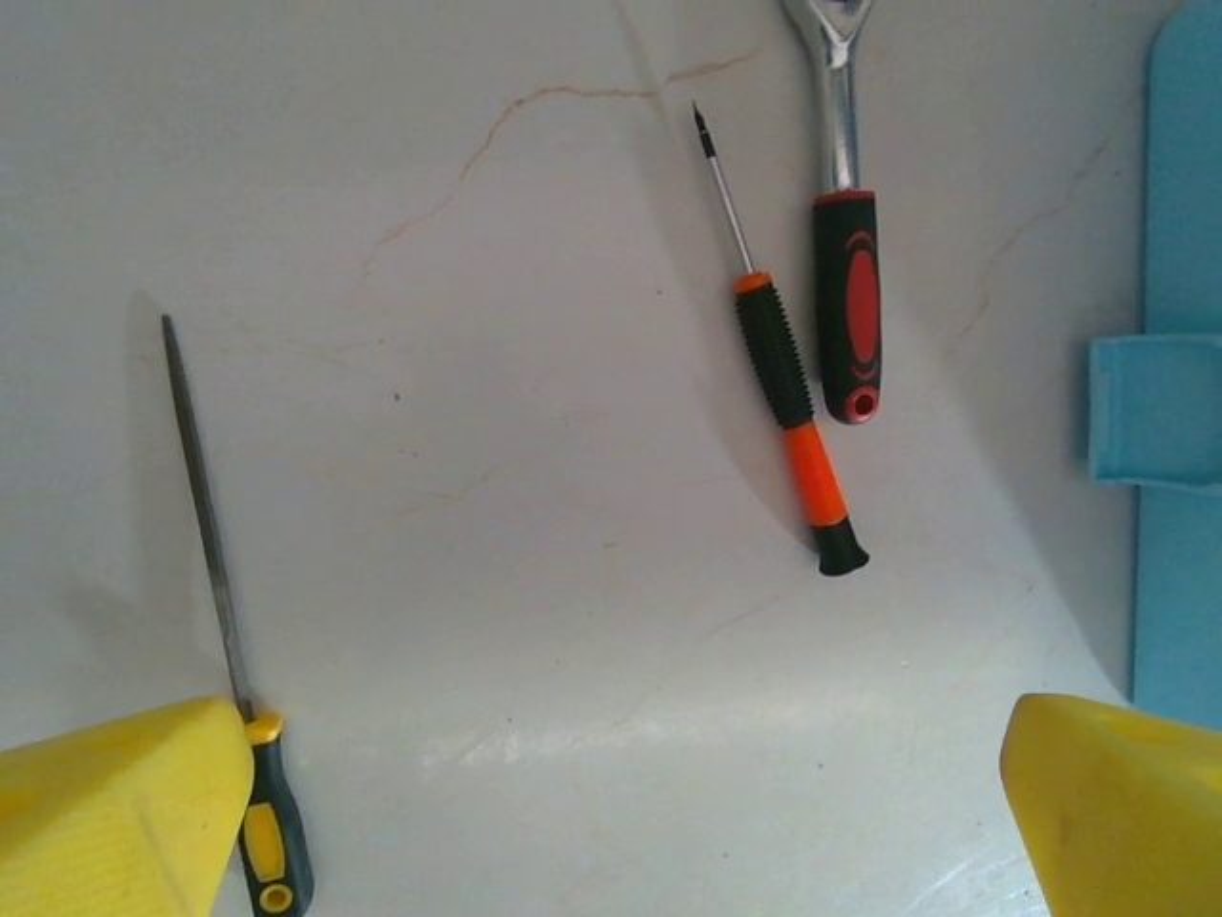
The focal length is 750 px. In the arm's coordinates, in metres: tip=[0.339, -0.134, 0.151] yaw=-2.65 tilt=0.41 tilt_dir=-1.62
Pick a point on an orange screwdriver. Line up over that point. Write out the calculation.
Orange screwdriver: at (787, 432)
Going straight down, the gripper lands at: (526, 533)
Error right in the picture ≈ 0.078 m
Error up in the picture ≈ 0.027 m
Picture right, in the arm's axes = (cos(yaw), sin(yaw)) = (cos(-2.65), sin(-2.65)) = (-0.882, -0.472)
Picture up, in the arm's axes = (-sin(yaw), cos(yaw)) = (0.472, -0.882)
Move = error right × picture right + error up × picture up = 0.078 × (-0.882, -0.472) + 0.027 × (0.472, -0.882) = (-0.056, -0.061) m
Goal = tip + move = (0.339, -0.134) + (-0.056, -0.061) = (0.283, -0.195) m
Length of the move = √((-0.056)² + (-0.061)²) = 0.083 m
Lined up to begin with (within 0.02 m)? 0.083 ≥ 0.02, so no
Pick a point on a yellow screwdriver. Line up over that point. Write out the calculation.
Yellow screwdriver: at (264, 841)
Going straight down, the gripper lands at: (526, 533)
Error right in the picture ≈ -0.076 m
Error up in the picture ≈ -0.080 m
Picture right, in the arm's axes = (cos(yaw), sin(yaw)) = (cos(-2.65), sin(-2.65)) = (-0.882, -0.472)
Picture up, in the arm's axes = (-sin(yaw), cos(yaw)) = (0.472, -0.882)
Move = error right × picture right + error up × picture up = -0.076 × (-0.882, -0.472) + (-0.080) × (0.472, -0.882) = (0.029, 0.106) m
Goal = tip + move = (0.339, -0.134) + (0.029, 0.106) = (0.368, -0.028) m
Length of the move = √(0.029² + 0.106²) = 0.110 m
Lined up to begin with (within 0.02 m)? 0.110 ≥ 0.02, so no
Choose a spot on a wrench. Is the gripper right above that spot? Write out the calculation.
Wrench: at (846, 306)
Going straight down, the gripper lands at: (526, 533)
Error right in the picture ≈ 0.091 m
Error up in the picture ≈ 0.065 m
Picture right, in the arm's axes = (cos(yaw), sin(yaw)) = (cos(-2.65), sin(-2.65)) = (-0.882, -0.472)
Picture up, in the arm's axes = (-sin(yaw), cos(yaw)) = (0.472, -0.882)
Move = error right × picture right + error up × picture up = 0.091 × (-0.882, -0.472) + 0.065 × (0.472, -0.882) = (-0.050, -0.100) m
Goal = tip + move = (0.339, -0.134) + (-0.050, -0.100) = (0.289, -0.234) m
Length of the move = √((-0.050)² + (-0.100)²) = 0.112 m
Lined up (within 0.02 m)? 0.112 ≥ 0.02, so no
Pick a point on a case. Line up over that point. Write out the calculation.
Case: at (1184, 230)
Going straight down, the gripper lands at: (526, 533)
Error right in the picture ≈ 0.202 m
Error up in the picture ≈ 0.087 m
Picture right, in the arm's axes = (cos(yaw), sin(yaw)) = (cos(-2.65), sin(-2.65)) = (-0.882, -0.472)
Picture up, in the arm's axes = (-sin(yaw), cos(yaw)) = (0.472, -0.882)
Move = error right × picture right + error up × picture up = 0.202 × (-0.882, -0.472) + 0.087 × (0.472, -0.882) = (-0.137, -0.172) m
Goal = tip + move = (0.339, -0.134) + (-0.137, -0.172) = (0.202, -0.306) m
Length of the move = √((-0.137)² + (-0.172)²) = 0.220 m
Lined up to begin with (within 0.02 m)? 0.220 ≥ 0.02, so no
